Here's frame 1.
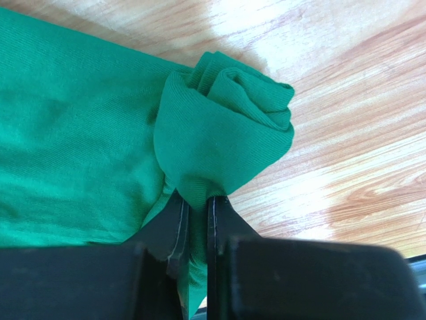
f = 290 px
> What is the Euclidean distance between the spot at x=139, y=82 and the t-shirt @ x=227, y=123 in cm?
about 4.3 cm
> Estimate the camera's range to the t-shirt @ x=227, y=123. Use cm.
about 12.4 cm
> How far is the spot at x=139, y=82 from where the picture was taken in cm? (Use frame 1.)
about 12.5 cm
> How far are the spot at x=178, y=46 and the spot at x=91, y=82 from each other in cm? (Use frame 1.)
about 4.1 cm
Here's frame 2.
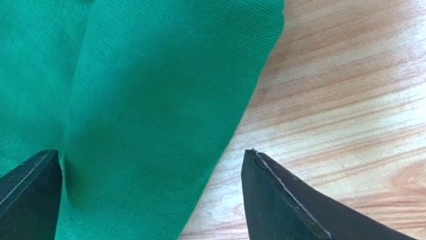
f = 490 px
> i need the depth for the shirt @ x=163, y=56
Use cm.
about 13.7 cm
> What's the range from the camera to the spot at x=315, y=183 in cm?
about 17.3 cm
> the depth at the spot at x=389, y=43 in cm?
about 15.2 cm
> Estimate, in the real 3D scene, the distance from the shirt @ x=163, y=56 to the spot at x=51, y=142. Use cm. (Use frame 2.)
about 7.2 cm
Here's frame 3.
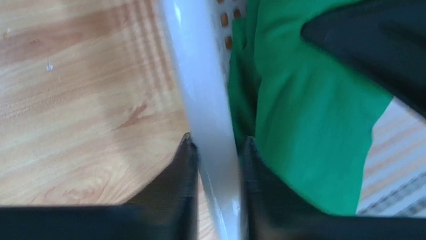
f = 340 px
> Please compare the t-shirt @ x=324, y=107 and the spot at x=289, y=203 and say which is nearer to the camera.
the spot at x=289, y=203
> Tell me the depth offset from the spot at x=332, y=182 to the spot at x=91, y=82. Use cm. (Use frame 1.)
about -4.6 cm
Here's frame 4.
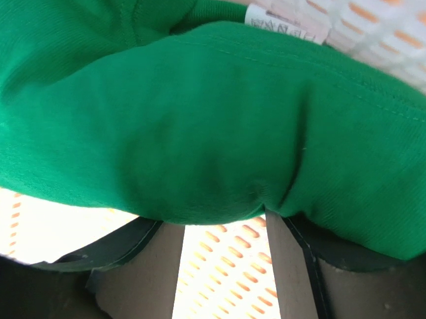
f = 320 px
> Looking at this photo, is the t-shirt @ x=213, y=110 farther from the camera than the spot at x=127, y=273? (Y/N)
Y
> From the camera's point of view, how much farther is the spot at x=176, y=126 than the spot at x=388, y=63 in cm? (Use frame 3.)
about 9.5 cm
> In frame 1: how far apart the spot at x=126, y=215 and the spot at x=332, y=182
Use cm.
about 12.0 cm
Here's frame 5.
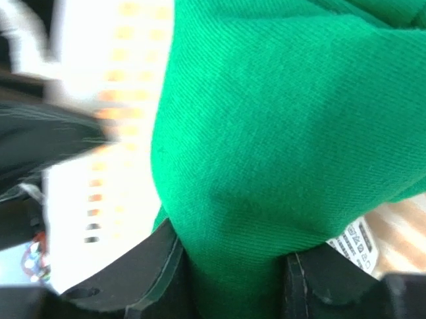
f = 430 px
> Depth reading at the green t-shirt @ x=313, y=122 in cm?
about 8.8 cm
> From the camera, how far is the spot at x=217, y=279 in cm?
about 10.1 cm
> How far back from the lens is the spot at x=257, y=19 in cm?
about 9.1 cm
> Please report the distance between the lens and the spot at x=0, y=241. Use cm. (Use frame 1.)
about 16.3 cm
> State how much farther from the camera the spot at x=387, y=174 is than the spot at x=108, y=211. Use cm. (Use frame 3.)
about 33.8 cm
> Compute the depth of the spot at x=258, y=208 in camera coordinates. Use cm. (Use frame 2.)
about 12.6 cm
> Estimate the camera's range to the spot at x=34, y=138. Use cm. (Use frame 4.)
about 10.4 cm
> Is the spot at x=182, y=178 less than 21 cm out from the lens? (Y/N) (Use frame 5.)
Y
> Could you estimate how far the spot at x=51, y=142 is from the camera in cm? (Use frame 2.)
about 18.3 cm
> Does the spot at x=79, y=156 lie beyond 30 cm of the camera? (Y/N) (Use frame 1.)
N
